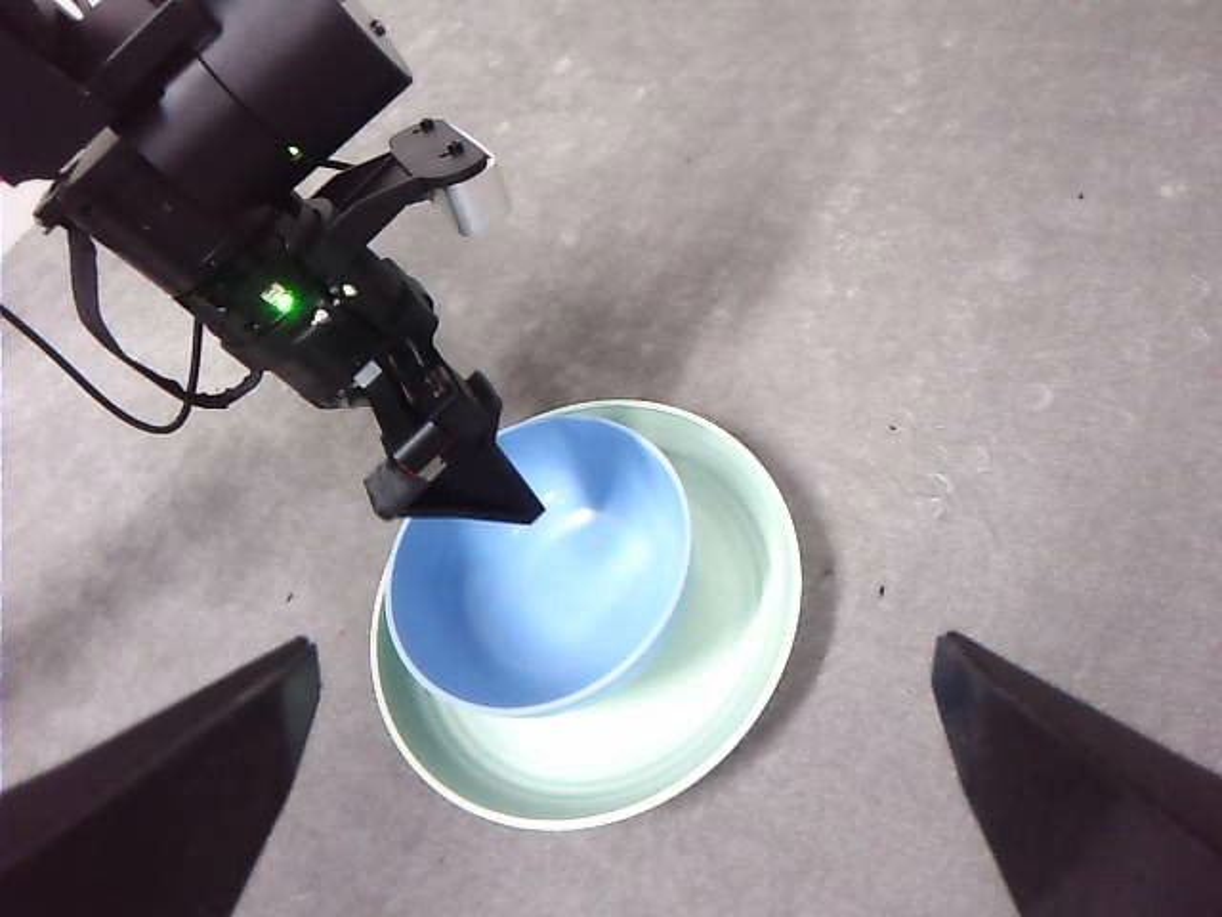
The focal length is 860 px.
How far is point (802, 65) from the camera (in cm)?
56.1
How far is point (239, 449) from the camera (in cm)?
52.4
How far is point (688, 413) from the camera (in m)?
0.410
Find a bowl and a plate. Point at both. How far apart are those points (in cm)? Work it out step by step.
Bowl: at (516, 619), depth ≈ 40.0 cm
Plate: at (600, 763), depth ≈ 36.2 cm
Offset in the image plane ≈ 6.6 cm
Depth offset = 40.0 - 36.2 = 3.8 cm
Distance = √(offset in the image plane² + depth offset²) = √(6.6² + 3.8²) = 7.6 cm
